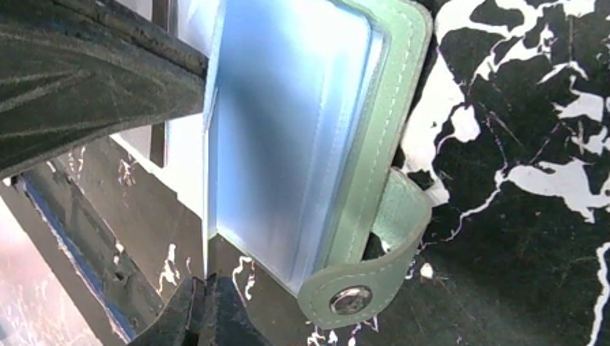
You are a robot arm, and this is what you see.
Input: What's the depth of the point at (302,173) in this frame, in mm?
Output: Approximately 170 mm
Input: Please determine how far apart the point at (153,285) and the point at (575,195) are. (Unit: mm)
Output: Approximately 215 mm
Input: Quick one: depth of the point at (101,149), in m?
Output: Approximately 0.279 m
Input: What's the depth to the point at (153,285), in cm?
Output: Approximately 28.9 cm
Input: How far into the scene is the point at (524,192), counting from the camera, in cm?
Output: Approximately 13.5 cm
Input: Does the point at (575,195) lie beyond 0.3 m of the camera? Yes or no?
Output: No
